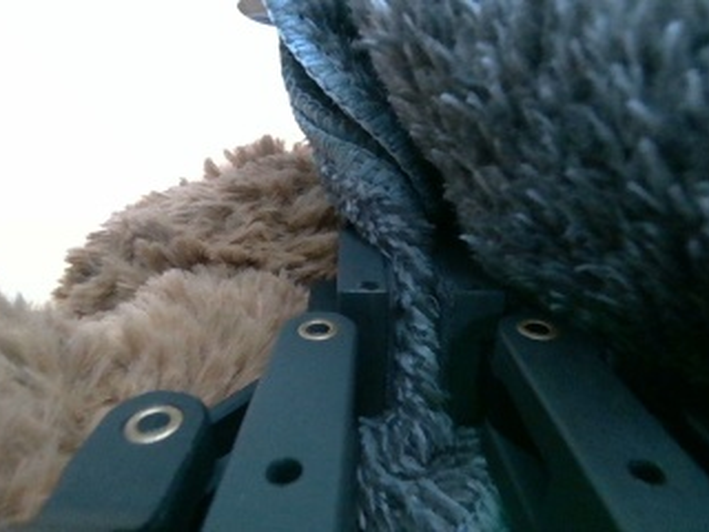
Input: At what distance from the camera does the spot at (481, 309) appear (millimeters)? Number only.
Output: 83
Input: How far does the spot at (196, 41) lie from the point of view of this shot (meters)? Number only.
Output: 0.314
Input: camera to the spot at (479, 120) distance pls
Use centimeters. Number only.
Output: 6.7
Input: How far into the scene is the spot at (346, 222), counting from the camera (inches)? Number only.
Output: 4.2
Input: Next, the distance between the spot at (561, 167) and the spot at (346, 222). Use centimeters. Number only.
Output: 5.2
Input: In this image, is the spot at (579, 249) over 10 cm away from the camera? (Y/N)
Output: N.
